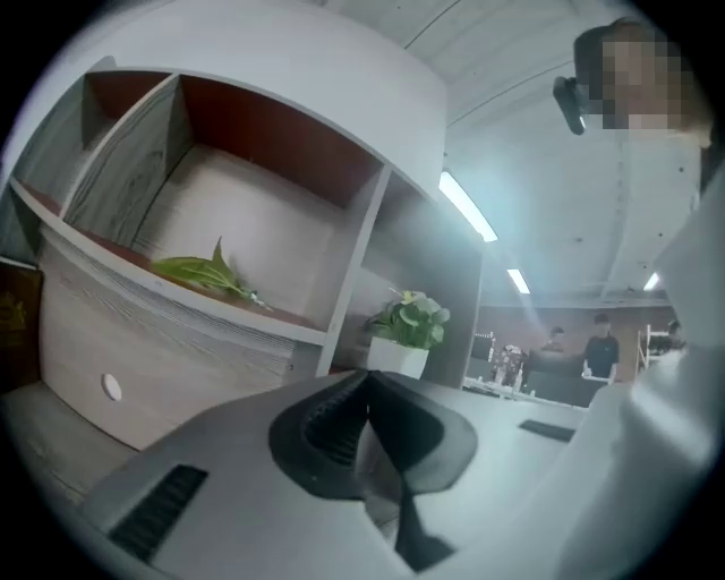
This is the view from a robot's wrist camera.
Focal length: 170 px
Along the optical axis, the surface at <406, 195> is offset behind the loose green leafy sprig @ <210, 272> by 8.9 centimeters.
The 3D distance between the surface at <391, 280> and the loose green leafy sprig @ <210, 272> comes to 29.5 centimeters.
The distance between the lens and the surface at <306, 339> is 13.2 centimeters.
Measured from the camera, the surface at <269, 198> is 23.2 centimeters away.
